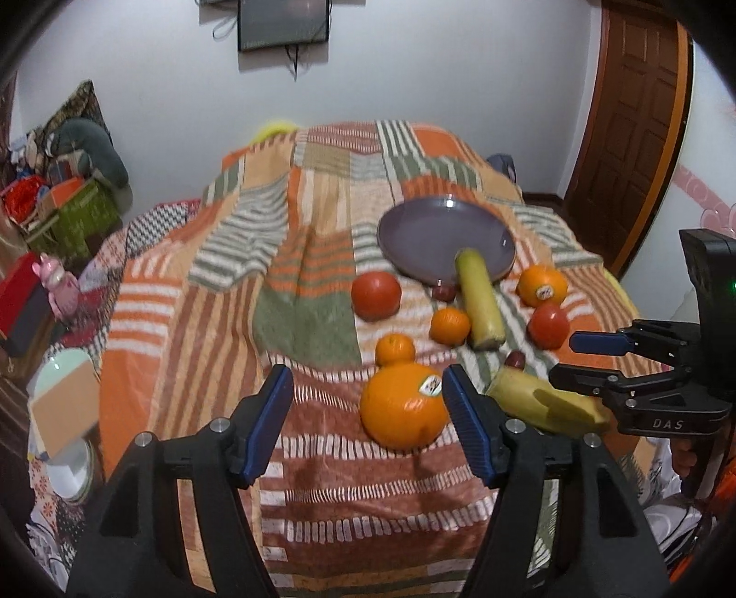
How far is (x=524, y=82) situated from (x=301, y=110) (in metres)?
1.34

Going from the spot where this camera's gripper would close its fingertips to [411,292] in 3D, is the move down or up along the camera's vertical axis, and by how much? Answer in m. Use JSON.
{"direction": "up", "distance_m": 0.039}

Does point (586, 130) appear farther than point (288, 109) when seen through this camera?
Yes

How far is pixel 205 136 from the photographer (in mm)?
1038

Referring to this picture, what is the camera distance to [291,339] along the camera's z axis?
0.25 meters

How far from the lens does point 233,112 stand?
3.312 feet

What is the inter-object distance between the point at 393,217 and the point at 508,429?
371 mm

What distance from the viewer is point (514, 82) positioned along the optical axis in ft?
3.81

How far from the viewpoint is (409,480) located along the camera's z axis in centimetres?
16.4

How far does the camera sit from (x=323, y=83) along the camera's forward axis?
1037 millimetres

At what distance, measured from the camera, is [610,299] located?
31.0cm

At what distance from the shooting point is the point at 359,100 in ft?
3.75

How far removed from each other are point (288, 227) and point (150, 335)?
0.25 meters

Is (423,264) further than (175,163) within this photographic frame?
No

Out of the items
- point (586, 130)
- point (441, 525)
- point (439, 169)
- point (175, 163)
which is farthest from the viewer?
point (586, 130)

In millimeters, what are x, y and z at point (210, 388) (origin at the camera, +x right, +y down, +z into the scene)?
(-147, 85, 222)

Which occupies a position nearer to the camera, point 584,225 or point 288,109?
point 288,109

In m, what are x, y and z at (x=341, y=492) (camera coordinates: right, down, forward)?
(-0.018, 0.130, 0.154)

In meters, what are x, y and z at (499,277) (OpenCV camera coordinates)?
(0.159, -0.023, 0.320)

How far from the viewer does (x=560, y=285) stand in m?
0.28

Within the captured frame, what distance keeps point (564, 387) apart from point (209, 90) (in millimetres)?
1512

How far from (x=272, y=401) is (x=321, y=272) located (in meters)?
0.26

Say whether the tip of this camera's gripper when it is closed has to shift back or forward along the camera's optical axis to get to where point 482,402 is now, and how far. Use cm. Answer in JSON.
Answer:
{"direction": "back", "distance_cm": 4.3}

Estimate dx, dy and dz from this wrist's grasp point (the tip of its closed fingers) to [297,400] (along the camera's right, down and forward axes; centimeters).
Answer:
(-5.4, 4.5, 7.0)

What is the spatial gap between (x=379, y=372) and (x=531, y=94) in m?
1.97

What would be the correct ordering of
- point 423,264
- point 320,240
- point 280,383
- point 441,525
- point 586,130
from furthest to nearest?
1. point 586,130
2. point 320,240
3. point 423,264
4. point 441,525
5. point 280,383

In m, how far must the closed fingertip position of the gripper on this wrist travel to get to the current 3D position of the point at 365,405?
0.07
